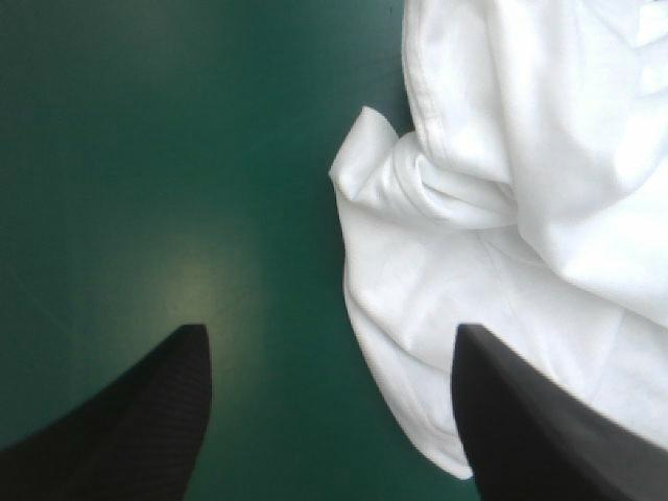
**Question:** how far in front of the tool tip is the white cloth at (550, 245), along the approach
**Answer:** Around 4.2 inches to go.

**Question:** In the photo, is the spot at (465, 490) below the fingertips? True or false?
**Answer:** True.

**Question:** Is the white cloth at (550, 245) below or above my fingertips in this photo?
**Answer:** In the photo, the white cloth at (550, 245) is above the fingertips.

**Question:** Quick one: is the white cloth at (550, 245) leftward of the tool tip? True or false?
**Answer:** False

